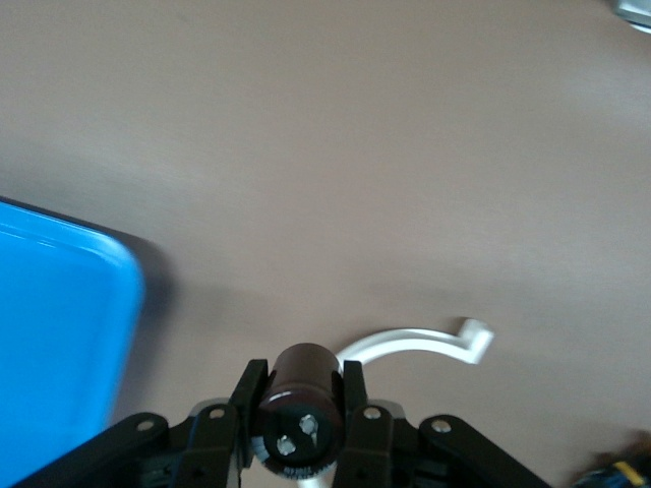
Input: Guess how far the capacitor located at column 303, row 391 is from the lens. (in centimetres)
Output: ~12.4 centimetres
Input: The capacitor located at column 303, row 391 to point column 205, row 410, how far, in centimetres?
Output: ~3.0 centimetres
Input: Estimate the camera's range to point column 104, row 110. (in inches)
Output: ~10.9 inches
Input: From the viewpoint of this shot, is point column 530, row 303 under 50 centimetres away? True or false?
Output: true
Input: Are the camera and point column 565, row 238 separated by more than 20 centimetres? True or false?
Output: true
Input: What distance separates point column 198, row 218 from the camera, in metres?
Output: ~0.279 metres
